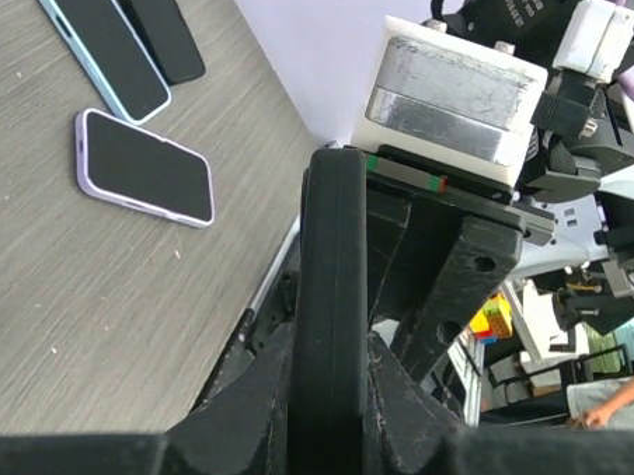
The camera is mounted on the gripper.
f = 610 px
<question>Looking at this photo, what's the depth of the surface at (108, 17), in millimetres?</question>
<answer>554mm.</answer>
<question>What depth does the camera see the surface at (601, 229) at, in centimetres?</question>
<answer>51.6cm.</answer>
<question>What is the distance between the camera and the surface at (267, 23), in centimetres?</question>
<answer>81.5cm.</answer>
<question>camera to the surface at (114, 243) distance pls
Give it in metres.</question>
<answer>0.503m.</answer>
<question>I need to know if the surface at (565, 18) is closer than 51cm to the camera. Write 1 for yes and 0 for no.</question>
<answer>1</answer>
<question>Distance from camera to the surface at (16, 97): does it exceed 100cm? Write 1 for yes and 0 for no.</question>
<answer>0</answer>
